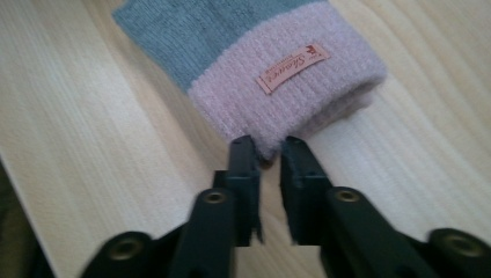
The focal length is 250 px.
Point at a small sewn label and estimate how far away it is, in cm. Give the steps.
Pixel: (310, 55)
Edge pixels: (260, 85), (321, 48)
Span in the image = √((321 − 260)² + (85 − 48)²) = 71 px
Actual span ≈ 3.1 cm
Distance = focal length × actual span / span in the image = 250 × 3.1 / 71 = 10.9 cm
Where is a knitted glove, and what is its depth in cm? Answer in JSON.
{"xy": [215, 42], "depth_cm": 14.0}
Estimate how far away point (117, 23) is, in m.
0.14
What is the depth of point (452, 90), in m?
0.15
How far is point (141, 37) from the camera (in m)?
0.14
